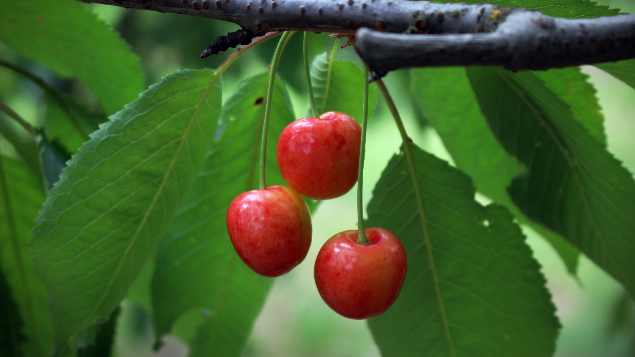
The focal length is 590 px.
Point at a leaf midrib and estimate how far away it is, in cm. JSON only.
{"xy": [158, 193], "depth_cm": 15.3}
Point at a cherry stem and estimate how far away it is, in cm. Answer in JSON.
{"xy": [362, 156], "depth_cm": 13.1}
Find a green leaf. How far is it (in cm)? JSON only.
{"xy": [122, 197], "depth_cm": 14.8}
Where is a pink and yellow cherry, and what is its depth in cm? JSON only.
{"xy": [361, 272], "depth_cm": 12.7}
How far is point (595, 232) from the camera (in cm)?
17.9
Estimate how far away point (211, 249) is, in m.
0.188
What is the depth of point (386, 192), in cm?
17.0
